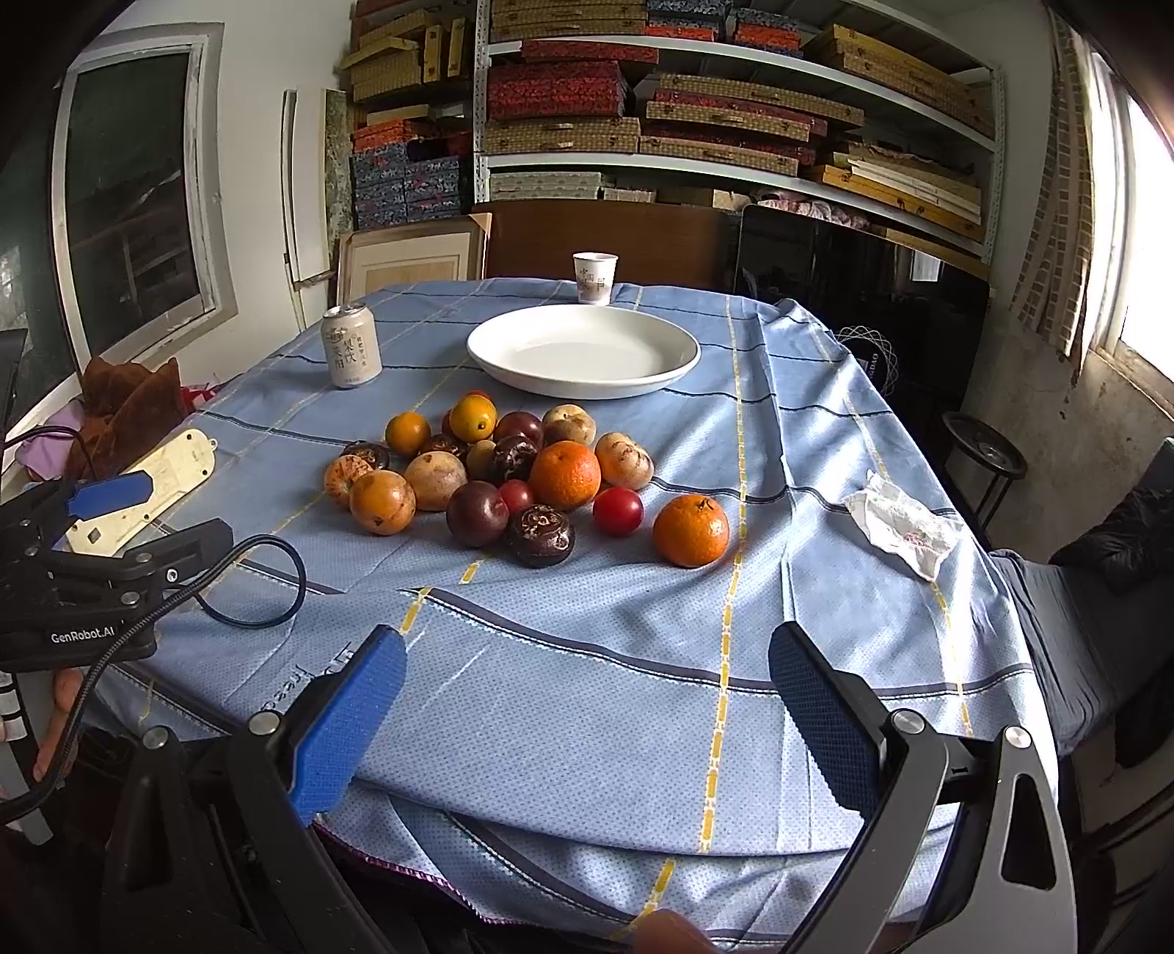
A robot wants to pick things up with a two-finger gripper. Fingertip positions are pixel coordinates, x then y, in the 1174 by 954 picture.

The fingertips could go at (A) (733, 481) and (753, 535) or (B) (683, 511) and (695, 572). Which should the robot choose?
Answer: B

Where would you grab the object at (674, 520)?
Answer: [[645, 558], [732, 523]]

